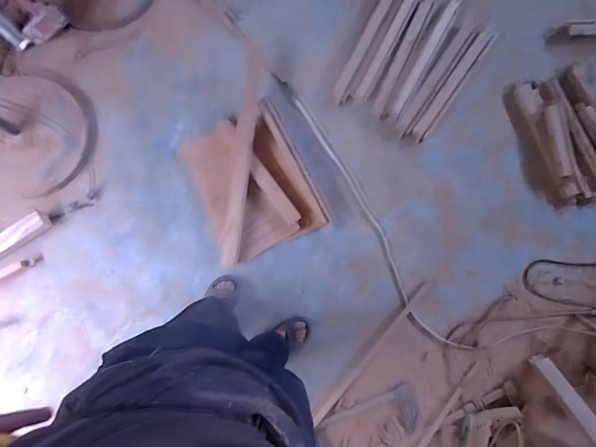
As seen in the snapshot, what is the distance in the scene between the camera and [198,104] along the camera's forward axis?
141.4cm

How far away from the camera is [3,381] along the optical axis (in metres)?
1.409

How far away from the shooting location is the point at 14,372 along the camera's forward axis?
4.467 ft

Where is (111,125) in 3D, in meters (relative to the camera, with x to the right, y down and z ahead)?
(-0.673, -0.350, 1.394)

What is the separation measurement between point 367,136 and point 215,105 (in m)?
0.571

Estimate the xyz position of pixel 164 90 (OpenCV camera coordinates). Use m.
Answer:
(-0.493, -0.491, 1.429)

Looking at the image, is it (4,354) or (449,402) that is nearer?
(449,402)

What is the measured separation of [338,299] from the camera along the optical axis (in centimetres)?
133.1

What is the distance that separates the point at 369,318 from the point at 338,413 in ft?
1.165

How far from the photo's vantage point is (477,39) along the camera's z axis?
135.5 centimetres

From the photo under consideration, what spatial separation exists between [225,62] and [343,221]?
0.732 metres

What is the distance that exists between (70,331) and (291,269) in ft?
2.660

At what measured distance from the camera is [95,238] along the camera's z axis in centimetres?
138.8

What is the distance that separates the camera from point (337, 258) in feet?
4.408

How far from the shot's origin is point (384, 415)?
1268 millimetres

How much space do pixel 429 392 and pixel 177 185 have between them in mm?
1177

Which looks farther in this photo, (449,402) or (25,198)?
(25,198)

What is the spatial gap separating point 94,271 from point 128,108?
2.005ft

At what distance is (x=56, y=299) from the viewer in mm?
1365

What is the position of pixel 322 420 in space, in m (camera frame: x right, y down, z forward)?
(0.088, 0.703, 1.264)
